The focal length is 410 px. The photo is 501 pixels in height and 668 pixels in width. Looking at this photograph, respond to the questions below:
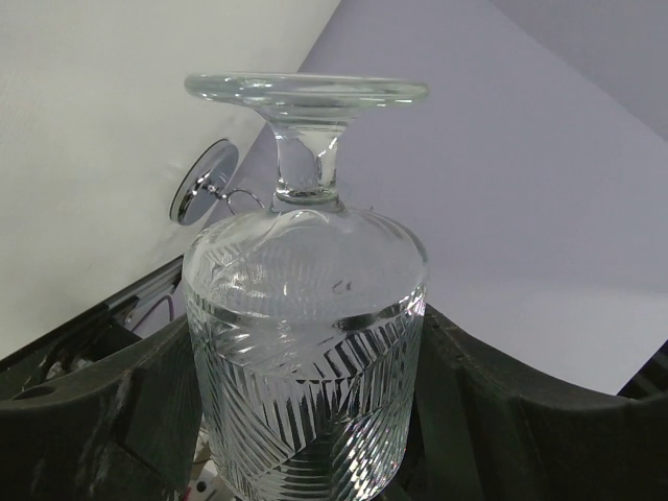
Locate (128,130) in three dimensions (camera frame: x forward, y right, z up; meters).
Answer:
(0.346, -0.178, 0.106)

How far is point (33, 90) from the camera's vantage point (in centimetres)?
22.7

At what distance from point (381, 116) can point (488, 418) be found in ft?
2.602

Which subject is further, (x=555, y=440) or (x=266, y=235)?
(x=266, y=235)

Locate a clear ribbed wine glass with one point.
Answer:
(308, 344)

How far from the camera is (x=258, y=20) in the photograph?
451 millimetres

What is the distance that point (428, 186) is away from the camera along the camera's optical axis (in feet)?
2.725

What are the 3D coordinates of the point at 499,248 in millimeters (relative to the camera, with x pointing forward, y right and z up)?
(826, 330, 13)

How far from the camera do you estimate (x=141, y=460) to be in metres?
0.074

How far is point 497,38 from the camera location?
0.769m

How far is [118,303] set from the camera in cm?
61.2

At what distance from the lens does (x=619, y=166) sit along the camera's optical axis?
2.552 feet

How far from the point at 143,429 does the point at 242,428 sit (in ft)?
0.111

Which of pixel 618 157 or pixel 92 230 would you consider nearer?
pixel 92 230

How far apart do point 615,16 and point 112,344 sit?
2.855 feet

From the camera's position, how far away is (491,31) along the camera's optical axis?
0.766m

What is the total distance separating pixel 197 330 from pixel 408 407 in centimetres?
6.7

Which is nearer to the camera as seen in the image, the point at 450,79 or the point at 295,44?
the point at 295,44
